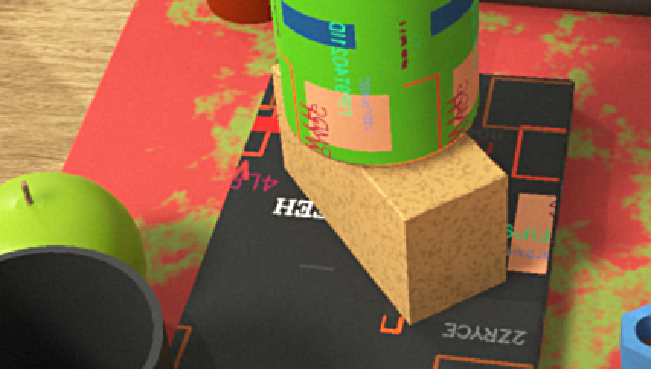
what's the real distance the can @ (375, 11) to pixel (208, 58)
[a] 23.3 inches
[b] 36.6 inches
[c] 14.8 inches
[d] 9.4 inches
d
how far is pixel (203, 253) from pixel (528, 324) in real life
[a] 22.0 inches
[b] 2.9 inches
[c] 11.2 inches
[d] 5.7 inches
d
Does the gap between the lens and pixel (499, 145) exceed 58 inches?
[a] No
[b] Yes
a
